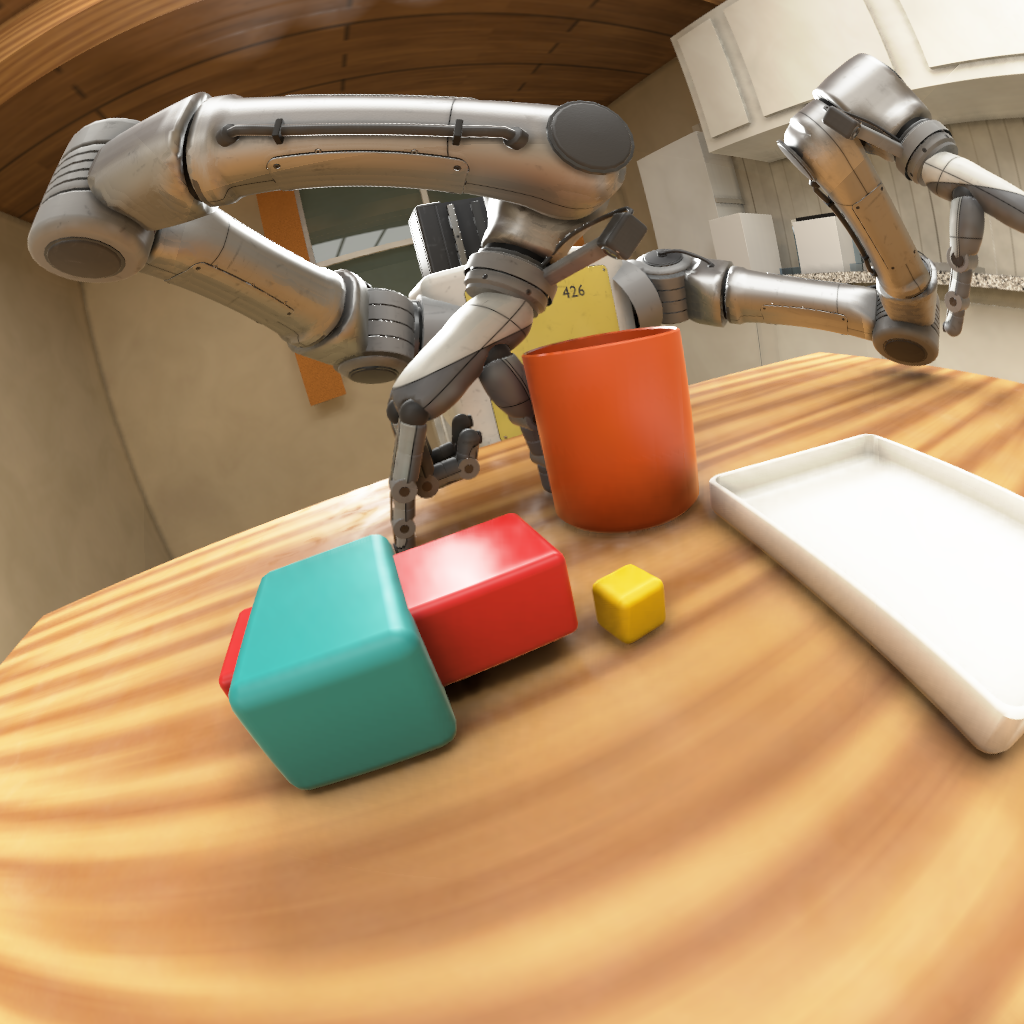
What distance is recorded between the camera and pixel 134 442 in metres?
2.466

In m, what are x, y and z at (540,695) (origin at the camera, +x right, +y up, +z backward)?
(0.011, -0.071, -0.172)

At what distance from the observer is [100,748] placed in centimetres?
16.9

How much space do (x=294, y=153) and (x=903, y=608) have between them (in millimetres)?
363

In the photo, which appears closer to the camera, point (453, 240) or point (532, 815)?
point (532, 815)

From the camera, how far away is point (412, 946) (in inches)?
3.39

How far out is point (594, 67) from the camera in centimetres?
202.4

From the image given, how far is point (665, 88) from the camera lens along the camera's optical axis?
210.8cm

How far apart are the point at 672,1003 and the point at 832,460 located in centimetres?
31.7

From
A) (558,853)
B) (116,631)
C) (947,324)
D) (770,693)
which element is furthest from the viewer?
(116,631)

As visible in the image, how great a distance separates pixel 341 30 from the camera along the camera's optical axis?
1.214 meters

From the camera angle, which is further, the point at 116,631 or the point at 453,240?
the point at 453,240

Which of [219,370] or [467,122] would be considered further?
[219,370]

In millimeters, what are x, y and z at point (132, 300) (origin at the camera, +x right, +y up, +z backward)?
(-2531, 1410, -2177)

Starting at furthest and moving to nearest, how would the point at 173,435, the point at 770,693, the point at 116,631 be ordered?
the point at 173,435 > the point at 116,631 > the point at 770,693

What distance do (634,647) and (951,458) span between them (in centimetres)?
30.4

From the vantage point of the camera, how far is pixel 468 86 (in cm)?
209.7

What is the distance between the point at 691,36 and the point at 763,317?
2080mm

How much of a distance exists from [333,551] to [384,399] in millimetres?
3026

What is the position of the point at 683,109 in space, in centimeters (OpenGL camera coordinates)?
(111.1, 260.8, -210.2)

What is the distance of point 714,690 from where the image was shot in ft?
0.494

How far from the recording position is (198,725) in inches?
7.27

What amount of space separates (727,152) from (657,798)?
100.27 inches
